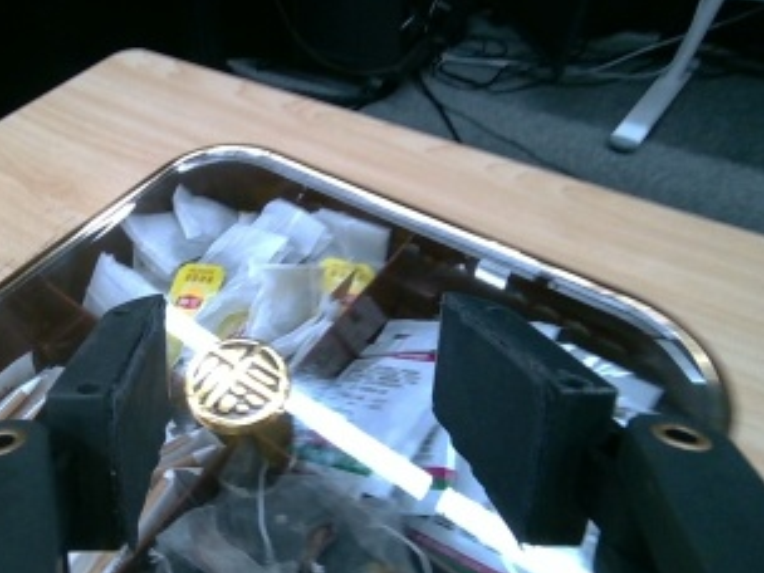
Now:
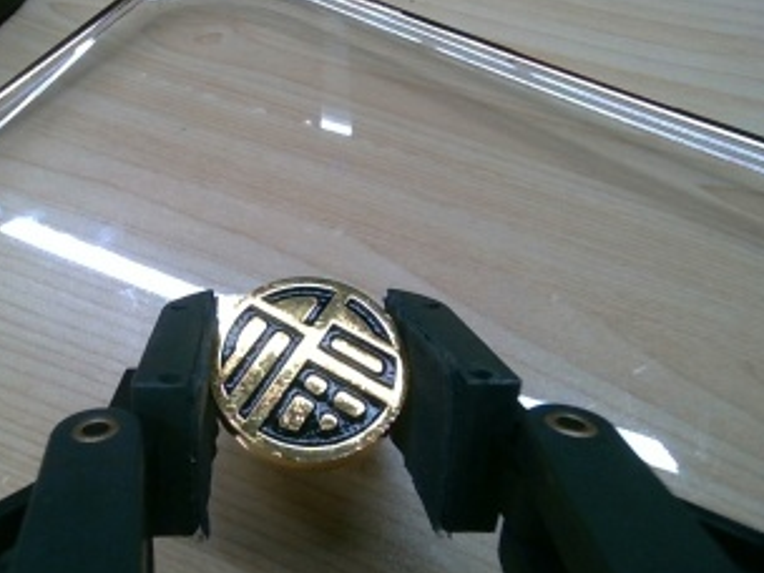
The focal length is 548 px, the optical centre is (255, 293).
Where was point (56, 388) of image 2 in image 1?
out of view
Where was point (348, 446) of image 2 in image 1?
moved
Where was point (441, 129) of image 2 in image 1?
out of view
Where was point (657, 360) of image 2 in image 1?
out of view
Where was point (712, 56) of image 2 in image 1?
out of view
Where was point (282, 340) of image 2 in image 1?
moved
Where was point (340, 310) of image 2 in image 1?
moved
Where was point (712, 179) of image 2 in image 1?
out of view
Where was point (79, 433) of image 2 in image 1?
on the gripper
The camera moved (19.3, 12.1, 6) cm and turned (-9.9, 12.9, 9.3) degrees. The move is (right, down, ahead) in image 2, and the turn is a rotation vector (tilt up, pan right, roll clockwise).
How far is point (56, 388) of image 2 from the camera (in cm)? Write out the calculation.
In image 1: out of view, so can't triangulate
Estimated depth ≈ 12.3 cm
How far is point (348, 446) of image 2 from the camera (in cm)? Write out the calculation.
In image 1: it moved, so can't triangulate
Estimated depth ≈ 7.6 cm
